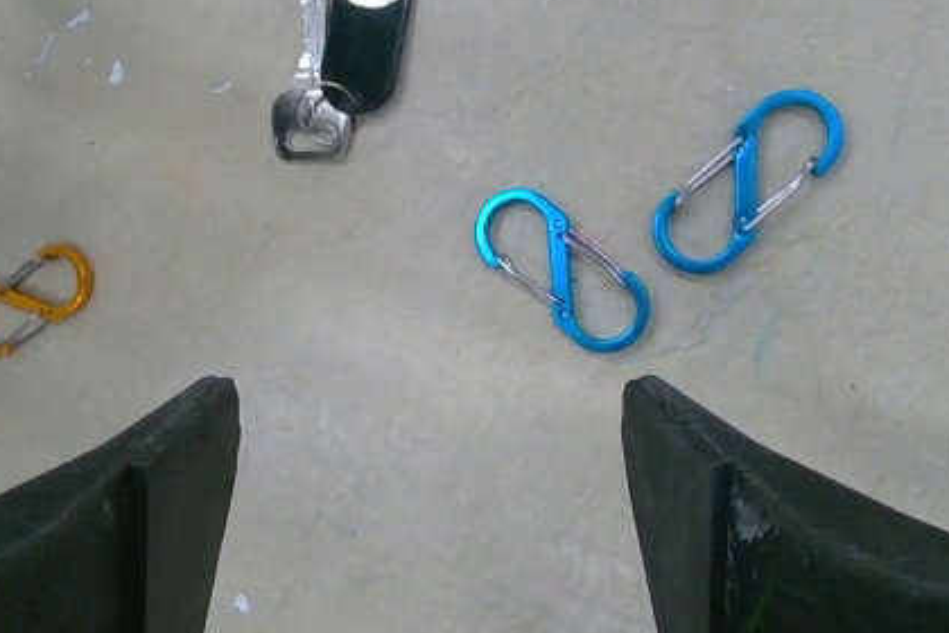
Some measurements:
**To widen the gap between the orange S-clip and the blue clip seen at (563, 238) by nudging only the blue clip, which side of the blue clip do you touch, left or right, in the camera's view?**
left

**Is a leftward move in the image the correct choice for getting from the blue clip to the orange S-clip?**
yes

